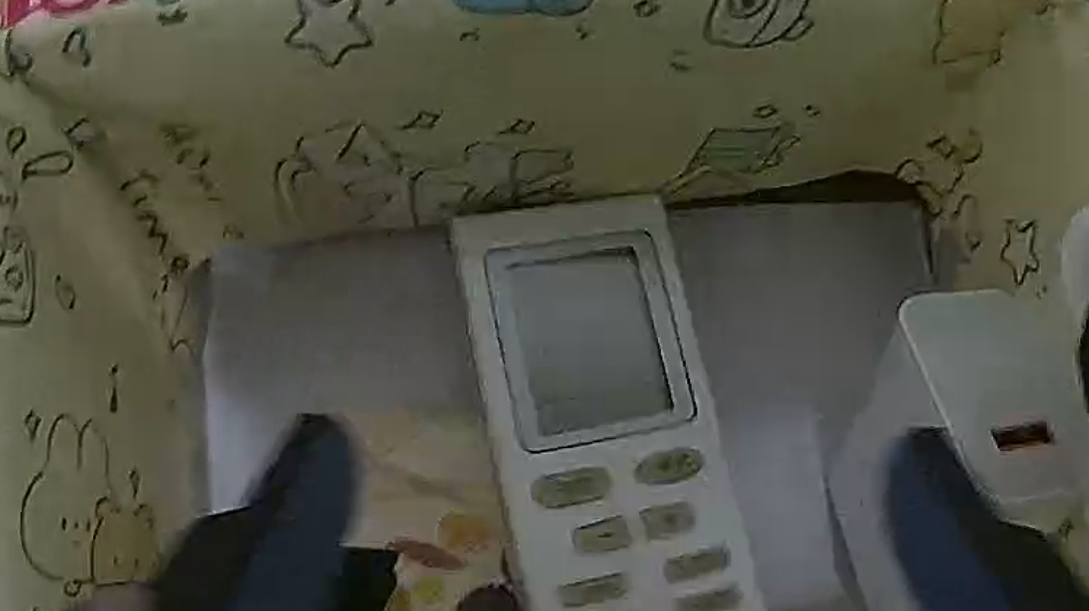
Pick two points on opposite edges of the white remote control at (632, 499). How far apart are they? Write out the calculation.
Real size: about 4.3 cm
Endpoints: (509, 529), (730, 477)
Size in pixels = sqrt((730 - 509)^2 + (529 - 477)^2) = 227 px
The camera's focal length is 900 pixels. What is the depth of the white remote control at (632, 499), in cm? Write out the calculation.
Distance from the camera = focal length * real size / size in pixels = 900 * 4.3 / 227 = 17.0 cm
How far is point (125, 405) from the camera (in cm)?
14.8
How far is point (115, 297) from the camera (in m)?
0.150
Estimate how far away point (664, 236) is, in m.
0.187
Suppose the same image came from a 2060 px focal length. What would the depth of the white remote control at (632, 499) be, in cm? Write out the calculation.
Distance from the camera = focal length * real size / size in pixels = 2060 * 4.3 / 227 = 39.0 cm
